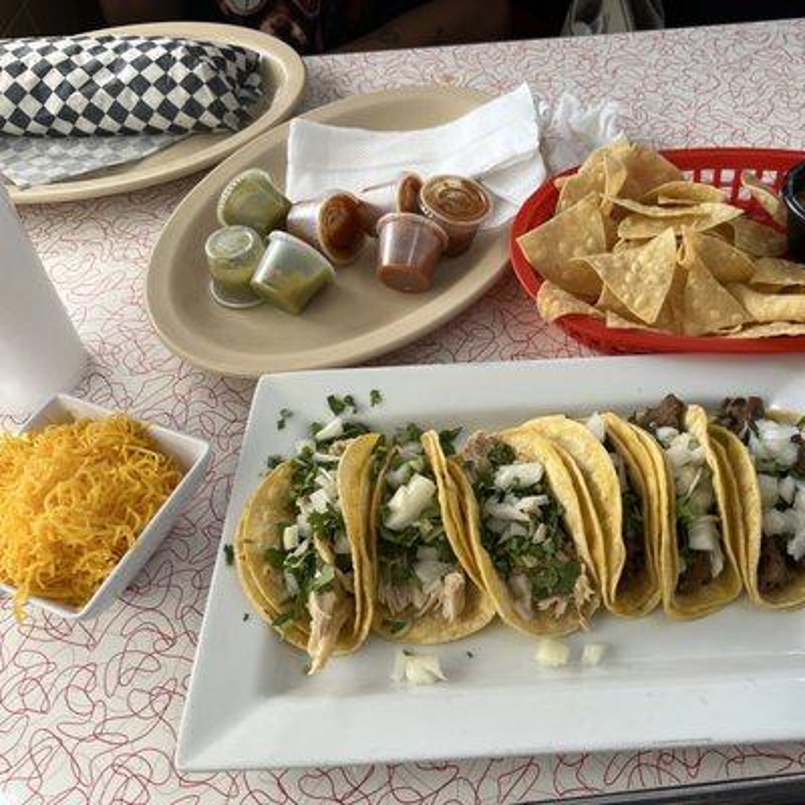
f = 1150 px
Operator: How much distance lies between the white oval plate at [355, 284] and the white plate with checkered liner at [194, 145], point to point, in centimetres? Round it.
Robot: ~19 centimetres
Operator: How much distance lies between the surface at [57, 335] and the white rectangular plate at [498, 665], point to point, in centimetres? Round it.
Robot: ~30 centimetres
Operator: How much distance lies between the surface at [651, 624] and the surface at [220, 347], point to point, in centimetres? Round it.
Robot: ~29 centimetres
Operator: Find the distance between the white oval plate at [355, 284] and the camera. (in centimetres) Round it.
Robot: ~69 centimetres
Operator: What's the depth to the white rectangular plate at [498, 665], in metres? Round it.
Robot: ~0.53 metres
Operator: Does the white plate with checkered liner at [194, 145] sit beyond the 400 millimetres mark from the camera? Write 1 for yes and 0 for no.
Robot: 1
